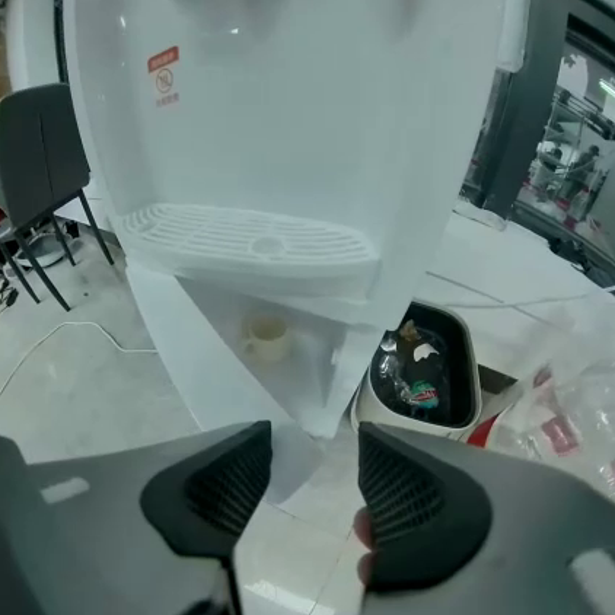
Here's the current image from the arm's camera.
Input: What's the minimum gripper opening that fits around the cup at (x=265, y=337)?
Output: 9.1 centimetres
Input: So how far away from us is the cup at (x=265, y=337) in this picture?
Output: 41.9 centimetres
